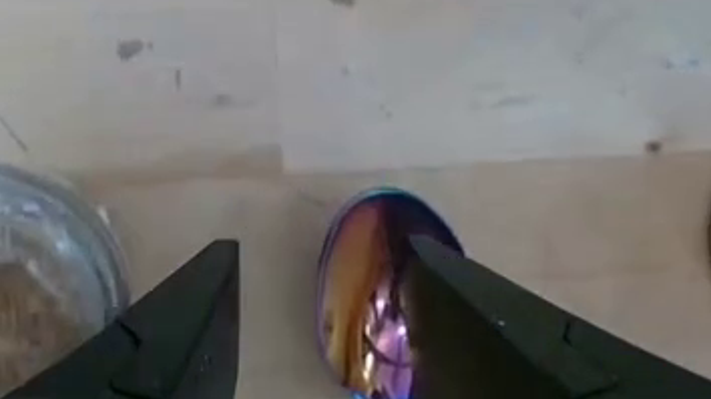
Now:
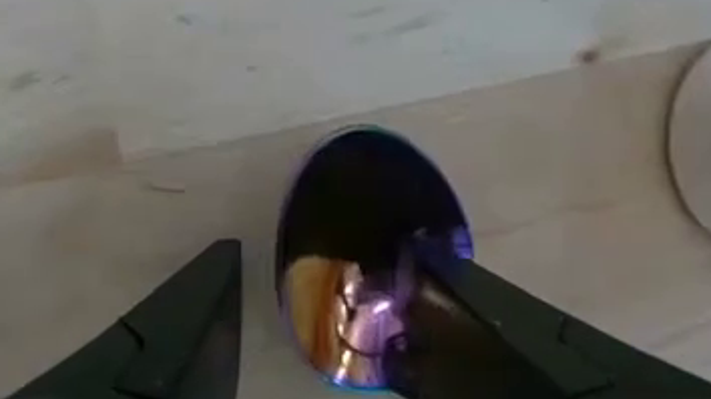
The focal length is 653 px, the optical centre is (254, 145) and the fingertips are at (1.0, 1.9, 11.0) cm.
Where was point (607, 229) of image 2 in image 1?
[650, 291]
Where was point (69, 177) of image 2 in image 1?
[243, 179]
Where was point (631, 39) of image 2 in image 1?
[687, 137]
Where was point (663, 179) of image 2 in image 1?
[703, 257]
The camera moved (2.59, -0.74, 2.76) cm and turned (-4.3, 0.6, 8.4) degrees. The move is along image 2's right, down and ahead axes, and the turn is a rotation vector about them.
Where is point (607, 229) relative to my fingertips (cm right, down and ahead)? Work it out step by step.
Match in image 1: (650, 291)
Lens distortion: small
Corrected for the turn = (650, 291) rotated by (4.3, -0.6, -8.4) degrees = (650, 182)
Disparity in y = 182 − 229 = -47 px
Pixels from centre = 182 − 145 = 37 px
Depth = (focal length × move down − pixels from centre × move ahead) ÷ disparity = (653 × (-0.74) − 37 × 2.76) ÷ (-47) = (-483.22 − 102.12) ÷ (-47) = -585.34 ÷ (-47) = 12.5 cm
Right of the camera = (x − centre x) × depth ÷ focal length = (607 − 254) × 12.5 ÷ 653 = 6.8 cm
Down from the camera = (y − centre y) × depth ÷ focal length = (229 − 145) × 12.5 ÷ 653 = 1.6 cm
Offset = (right, down, depth) − fingertips = (6.8, 1.6, 12.5) − (1.0, 1.9, 11.0) = (5.8, -0.3, 1.5) cm
Would the fingertips close on that exact spot? no
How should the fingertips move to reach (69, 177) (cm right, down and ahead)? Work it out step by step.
Match in image 1: (243, 179)
Lens distortion: small
Corrected for the turn = (243, 179) rotated by (4.3, -0.6, -8.4) degrees = (238, 132)
Disparity in x = 238 − 69 = 169 px
Pixels from centre = 238 − 254 = -16 px
Depth = (focal length × move right − pixels from centre × move ahead) ÷ disparity = (653 × 2.59 − (-16) × 2.76) ÷ 169 = (1691.27 − (-44.16)) ÷ 169 = 1735.43 ÷ 169 = 10.3 cm
Right of the camera = (x − centre x) × depth ÷ focal length = (69 − 254) × 10.3 ÷ 653 = -2.9 cm
Down from the camera = (y − centre y) × depth ÷ focal length = (177 − 145) × 10.3 ÷ 653 = 0.5 cm
Offset = (right, down, depth) − fingertips = (-2.9, 0.5, 10.3) − (1.0, 1.9, 11.0) = (-3.9, -1.4, -0.7) cm
Would the fingertips close on that exact spot? maybe
